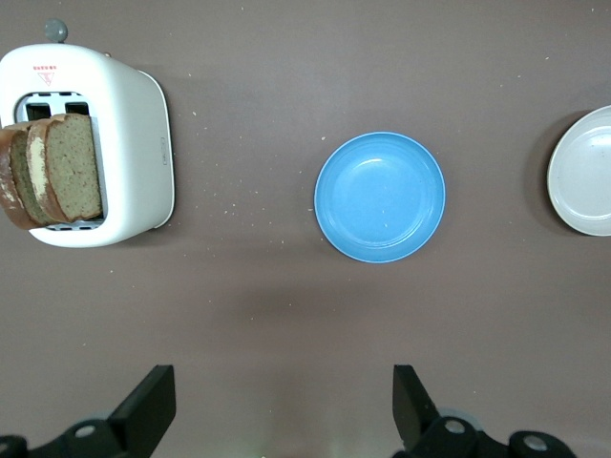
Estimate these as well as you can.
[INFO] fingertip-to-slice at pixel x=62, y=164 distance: 32.5 centimetres
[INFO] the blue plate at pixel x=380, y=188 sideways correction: 12.0 centimetres right
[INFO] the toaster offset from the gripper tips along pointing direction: 24.1 centimetres
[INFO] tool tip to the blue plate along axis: 41.8 centimetres
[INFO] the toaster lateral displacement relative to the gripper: 26.3 centimetres left
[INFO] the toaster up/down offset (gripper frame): 20.5 centimetres up
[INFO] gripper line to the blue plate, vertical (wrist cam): 9.5 centimetres up
